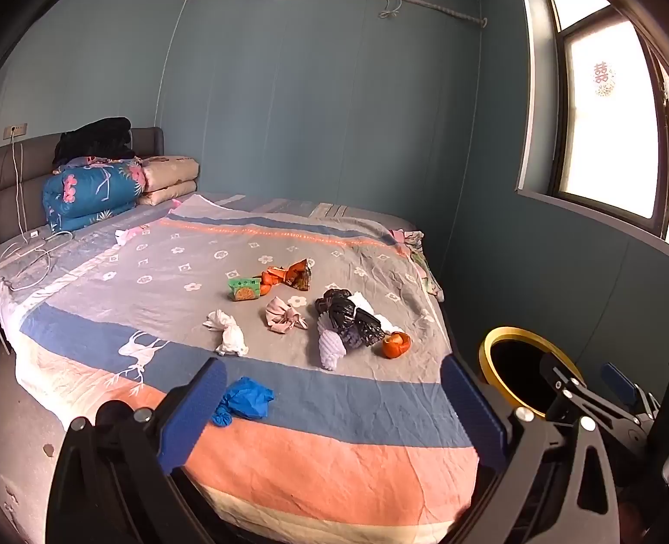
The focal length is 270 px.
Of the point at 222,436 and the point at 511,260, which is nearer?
the point at 222,436

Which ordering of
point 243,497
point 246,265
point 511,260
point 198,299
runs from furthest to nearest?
point 511,260 > point 246,265 > point 198,299 > point 243,497

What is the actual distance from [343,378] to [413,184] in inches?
65.29

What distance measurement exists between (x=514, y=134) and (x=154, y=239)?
1617mm

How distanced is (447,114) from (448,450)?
1.943 meters

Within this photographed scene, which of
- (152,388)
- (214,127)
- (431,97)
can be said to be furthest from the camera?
(214,127)

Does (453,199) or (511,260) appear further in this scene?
(453,199)

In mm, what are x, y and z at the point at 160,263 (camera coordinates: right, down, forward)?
(-544, -34, 701)

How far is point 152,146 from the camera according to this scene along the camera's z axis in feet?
6.131

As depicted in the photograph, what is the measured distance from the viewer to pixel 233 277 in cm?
69.9

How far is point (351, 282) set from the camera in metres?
0.745

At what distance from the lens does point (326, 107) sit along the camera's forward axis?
1.655 metres

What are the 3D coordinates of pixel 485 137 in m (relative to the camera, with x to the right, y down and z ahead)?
(0.933, -0.849, 1.306)

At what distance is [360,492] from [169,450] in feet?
0.915

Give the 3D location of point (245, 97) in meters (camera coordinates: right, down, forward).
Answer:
(-0.697, -1.399, 1.694)

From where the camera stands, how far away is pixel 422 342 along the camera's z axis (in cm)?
52.7

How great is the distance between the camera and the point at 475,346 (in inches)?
42.76

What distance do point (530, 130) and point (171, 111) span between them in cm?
272.3

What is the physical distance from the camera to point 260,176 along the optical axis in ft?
6.350

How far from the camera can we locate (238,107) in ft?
5.691

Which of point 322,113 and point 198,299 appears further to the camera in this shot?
point 322,113

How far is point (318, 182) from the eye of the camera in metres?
1.887

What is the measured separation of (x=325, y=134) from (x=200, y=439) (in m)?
1.910
